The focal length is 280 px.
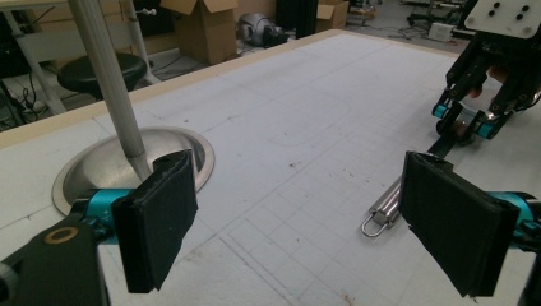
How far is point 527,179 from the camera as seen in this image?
27.1cm

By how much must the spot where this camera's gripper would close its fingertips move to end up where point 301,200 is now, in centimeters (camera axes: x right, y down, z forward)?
(1.8, 3.5, 13.2)

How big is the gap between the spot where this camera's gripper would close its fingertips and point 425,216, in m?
0.049

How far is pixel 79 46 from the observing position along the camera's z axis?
5.594 ft

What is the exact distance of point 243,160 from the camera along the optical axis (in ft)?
0.954

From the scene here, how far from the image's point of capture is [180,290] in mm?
181

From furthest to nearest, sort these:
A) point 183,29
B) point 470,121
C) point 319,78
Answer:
point 183,29, point 319,78, point 470,121

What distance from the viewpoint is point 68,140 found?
1.040 ft

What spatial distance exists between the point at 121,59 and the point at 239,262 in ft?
3.950

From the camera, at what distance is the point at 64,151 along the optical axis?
302 mm

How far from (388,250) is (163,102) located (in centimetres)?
33.8

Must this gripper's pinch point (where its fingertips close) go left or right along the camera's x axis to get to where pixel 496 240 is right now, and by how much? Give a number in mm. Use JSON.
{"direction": "right", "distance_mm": 41}

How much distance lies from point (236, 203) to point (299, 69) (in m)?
0.334

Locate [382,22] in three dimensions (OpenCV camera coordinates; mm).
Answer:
(1380, -1623, 3413)

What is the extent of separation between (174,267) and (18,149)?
25.1cm

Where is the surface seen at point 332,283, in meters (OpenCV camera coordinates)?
(0.042, 0.088, 0.186)

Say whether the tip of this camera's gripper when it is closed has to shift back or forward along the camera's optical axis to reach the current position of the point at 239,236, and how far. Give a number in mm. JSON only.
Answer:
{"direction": "forward", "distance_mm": 102}

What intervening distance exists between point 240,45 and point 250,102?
2372 mm

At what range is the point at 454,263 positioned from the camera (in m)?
0.072

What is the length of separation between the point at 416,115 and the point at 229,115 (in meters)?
0.251

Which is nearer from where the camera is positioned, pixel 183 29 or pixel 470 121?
pixel 470 121

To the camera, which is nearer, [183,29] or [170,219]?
[170,219]

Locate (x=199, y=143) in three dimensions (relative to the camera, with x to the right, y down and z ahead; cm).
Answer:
(-8.0, -1.1, 31.2)

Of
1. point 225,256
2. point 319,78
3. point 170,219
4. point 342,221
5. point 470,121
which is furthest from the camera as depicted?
point 319,78

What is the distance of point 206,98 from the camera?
15.95 inches

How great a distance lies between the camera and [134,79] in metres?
1.072

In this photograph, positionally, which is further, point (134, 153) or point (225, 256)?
point (134, 153)
